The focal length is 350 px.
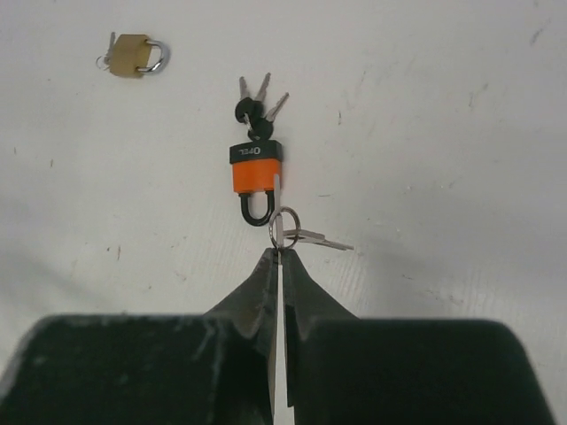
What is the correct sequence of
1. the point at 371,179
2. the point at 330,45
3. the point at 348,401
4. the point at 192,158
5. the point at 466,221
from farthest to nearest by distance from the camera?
the point at 192,158 → the point at 330,45 → the point at 371,179 → the point at 466,221 → the point at 348,401

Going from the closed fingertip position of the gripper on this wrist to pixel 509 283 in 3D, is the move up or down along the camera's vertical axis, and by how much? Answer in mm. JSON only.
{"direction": "down", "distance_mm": 29}

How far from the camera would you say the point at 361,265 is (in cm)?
27.0

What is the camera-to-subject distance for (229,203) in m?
0.32

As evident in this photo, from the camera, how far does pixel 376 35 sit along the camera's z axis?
0.966 feet

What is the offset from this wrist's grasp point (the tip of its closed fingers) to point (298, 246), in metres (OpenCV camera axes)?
(0.013, 0.009, 0.143)

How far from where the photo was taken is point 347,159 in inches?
11.30

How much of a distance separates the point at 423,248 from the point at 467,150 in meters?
0.08

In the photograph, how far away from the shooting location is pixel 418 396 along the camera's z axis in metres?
0.03

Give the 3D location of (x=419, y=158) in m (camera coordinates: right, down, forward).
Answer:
(0.104, -0.043, 0.266)

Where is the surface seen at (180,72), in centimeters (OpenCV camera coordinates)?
(-11.3, -15.5, 37.1)

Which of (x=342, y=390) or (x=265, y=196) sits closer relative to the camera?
(x=342, y=390)

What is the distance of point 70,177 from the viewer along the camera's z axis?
411mm

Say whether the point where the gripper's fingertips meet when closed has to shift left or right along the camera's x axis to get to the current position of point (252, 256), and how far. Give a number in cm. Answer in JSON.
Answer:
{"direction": "left", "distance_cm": 2.7}

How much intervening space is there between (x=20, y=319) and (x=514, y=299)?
50.6cm

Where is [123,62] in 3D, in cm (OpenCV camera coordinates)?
(-18.2, -17.2, 38.5)

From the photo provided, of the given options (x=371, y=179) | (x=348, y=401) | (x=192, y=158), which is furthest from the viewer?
(x=192, y=158)

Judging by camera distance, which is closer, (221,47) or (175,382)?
(175,382)

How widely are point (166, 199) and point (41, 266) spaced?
0.638 ft

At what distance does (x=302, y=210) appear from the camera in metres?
0.29

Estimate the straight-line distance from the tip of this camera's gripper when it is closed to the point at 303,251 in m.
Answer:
0.14

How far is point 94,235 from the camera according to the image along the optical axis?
1.254 feet

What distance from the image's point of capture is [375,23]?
297 mm

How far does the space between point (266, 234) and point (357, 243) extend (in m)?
0.08

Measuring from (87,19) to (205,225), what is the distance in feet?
1.12

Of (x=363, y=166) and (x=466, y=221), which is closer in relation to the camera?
(x=466, y=221)

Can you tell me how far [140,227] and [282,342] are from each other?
31.1cm
